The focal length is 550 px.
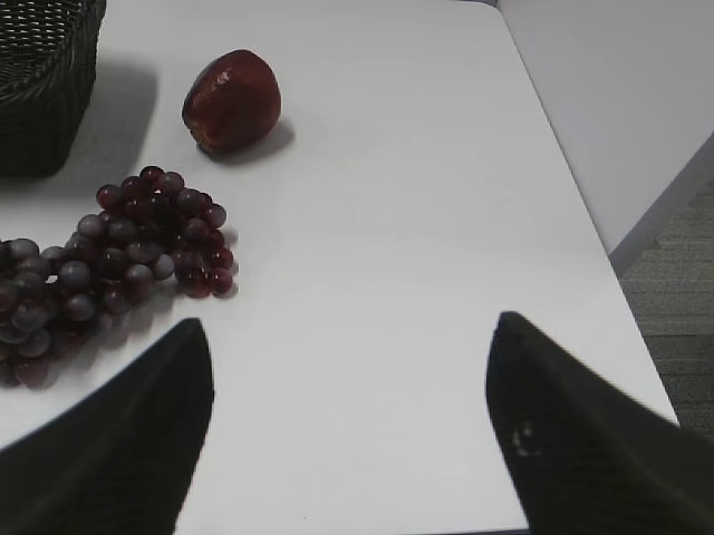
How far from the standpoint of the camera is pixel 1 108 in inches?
13.25

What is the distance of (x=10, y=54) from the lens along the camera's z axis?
1.609 feet

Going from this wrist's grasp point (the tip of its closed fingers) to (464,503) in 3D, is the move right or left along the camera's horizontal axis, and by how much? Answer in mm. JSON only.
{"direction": "right", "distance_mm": 60}

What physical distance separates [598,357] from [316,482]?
20.9 centimetres

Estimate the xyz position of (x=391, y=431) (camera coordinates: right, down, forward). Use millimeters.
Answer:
(19, 111, 328)

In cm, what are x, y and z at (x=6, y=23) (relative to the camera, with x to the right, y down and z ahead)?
(-30.6, -19.4, 47.6)

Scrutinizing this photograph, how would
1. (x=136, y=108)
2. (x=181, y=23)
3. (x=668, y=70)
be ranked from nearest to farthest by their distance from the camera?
(x=668, y=70) → (x=136, y=108) → (x=181, y=23)

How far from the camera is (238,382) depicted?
337mm

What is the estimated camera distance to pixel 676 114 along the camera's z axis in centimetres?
37.9

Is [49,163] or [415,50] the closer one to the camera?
[49,163]

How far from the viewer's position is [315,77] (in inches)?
21.33

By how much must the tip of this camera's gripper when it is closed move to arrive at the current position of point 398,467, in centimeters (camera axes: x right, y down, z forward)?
(2.4, 10.2, 19.6)

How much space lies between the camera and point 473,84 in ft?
1.855

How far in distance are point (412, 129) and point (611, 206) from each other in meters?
0.183

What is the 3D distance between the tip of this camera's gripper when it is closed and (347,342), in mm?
243

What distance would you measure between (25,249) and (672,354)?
1369 millimetres

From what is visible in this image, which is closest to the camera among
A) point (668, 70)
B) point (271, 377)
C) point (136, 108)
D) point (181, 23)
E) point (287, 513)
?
point (287, 513)

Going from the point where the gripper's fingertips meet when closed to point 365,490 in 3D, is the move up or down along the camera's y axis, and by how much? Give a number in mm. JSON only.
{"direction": "down", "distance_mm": 111}

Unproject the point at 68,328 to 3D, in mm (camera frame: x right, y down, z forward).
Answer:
(-170, 47, 322)

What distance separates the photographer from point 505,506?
311mm

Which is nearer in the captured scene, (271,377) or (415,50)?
(271,377)

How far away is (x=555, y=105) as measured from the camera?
21.10 inches

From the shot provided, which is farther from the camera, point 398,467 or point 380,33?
point 380,33

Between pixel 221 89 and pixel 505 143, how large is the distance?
0.259m

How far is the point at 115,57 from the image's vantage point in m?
0.524

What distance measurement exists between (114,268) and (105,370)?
62mm

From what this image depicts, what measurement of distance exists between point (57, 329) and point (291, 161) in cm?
22.2
